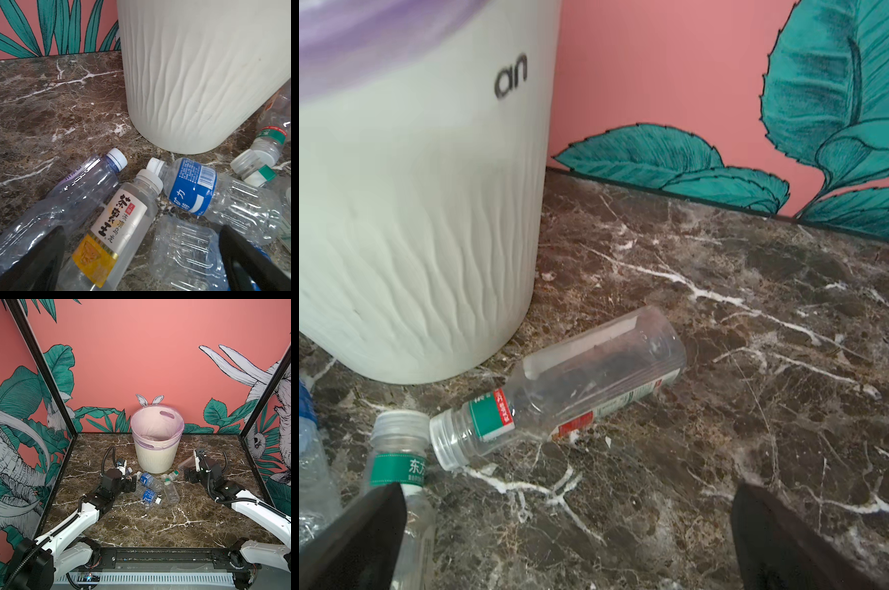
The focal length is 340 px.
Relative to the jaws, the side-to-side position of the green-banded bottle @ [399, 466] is 4.4 inches to the left.
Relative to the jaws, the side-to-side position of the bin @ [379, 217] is 3.1 inches to the left.
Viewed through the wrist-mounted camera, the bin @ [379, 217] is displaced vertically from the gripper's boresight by 2.1 inches up.
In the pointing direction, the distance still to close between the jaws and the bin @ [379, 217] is 3.5 inches.
